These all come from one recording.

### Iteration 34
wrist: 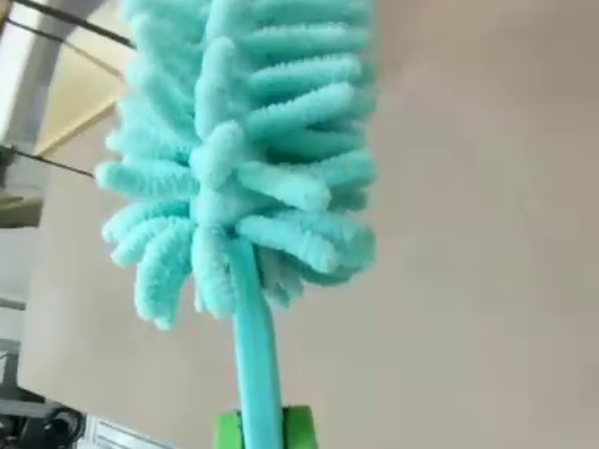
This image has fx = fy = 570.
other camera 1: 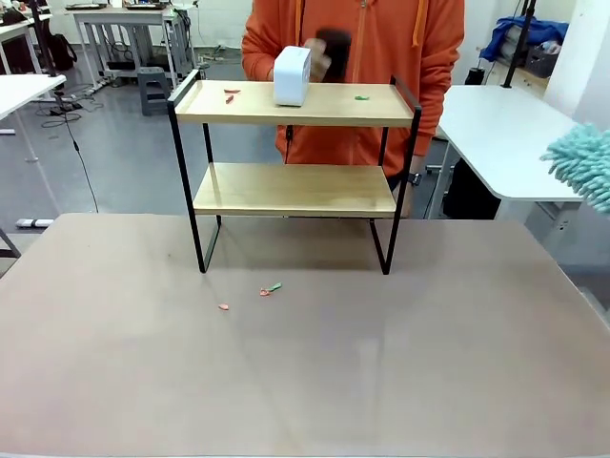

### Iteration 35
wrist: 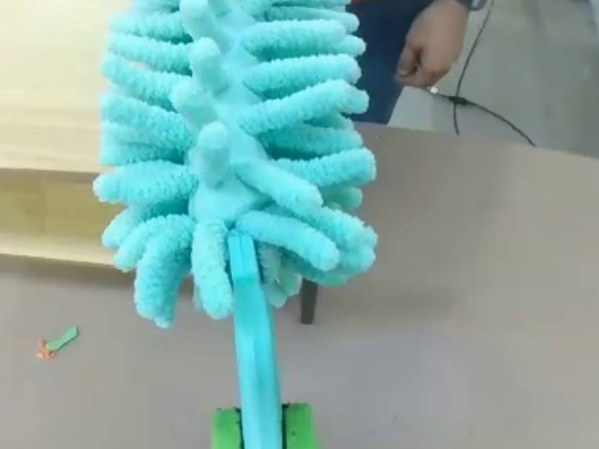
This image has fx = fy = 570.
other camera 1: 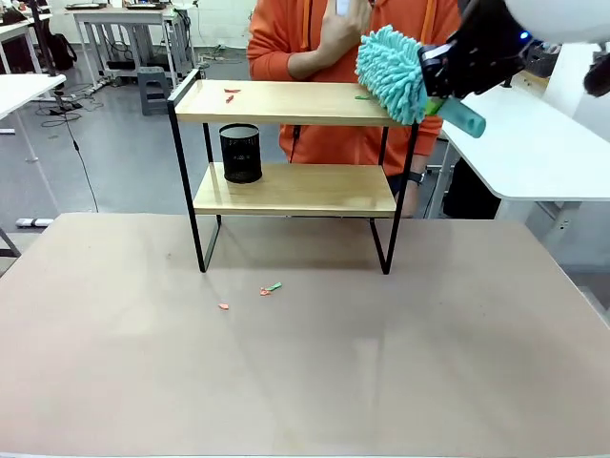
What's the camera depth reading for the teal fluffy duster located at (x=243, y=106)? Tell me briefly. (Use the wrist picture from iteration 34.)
Somewhere near 0.135 metres.
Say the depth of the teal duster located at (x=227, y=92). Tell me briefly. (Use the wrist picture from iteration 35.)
0.136 metres or so.
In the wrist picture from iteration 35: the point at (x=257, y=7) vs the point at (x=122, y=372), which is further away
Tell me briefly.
Looks like the point at (x=122, y=372).
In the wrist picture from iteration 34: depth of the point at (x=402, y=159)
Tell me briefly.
Roughly 0.549 metres.
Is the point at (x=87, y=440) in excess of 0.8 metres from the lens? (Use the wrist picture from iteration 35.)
nope
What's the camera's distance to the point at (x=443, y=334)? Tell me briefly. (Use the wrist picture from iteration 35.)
The point at (x=443, y=334) sits about 0.512 metres away.
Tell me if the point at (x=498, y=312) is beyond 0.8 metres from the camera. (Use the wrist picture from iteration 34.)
nope
